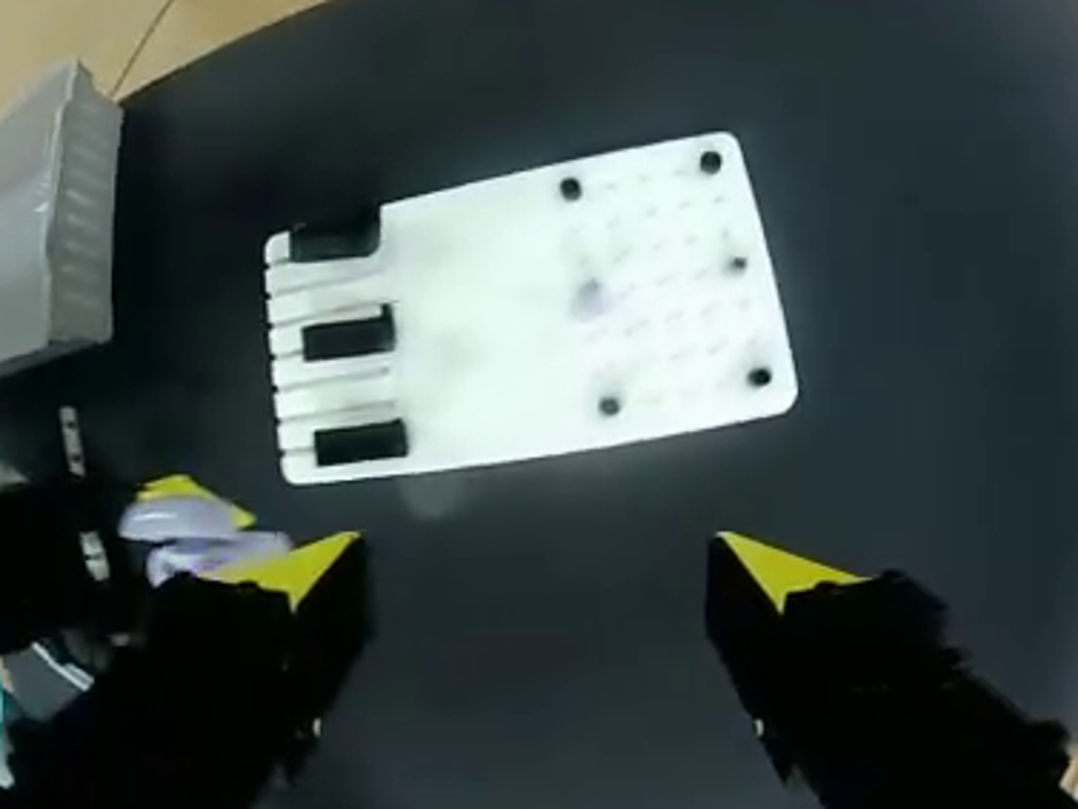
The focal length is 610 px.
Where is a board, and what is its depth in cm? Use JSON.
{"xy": [539, 304], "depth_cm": 32.8}
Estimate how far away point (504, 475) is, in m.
0.32
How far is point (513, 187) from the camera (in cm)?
33.9
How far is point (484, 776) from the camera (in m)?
0.30
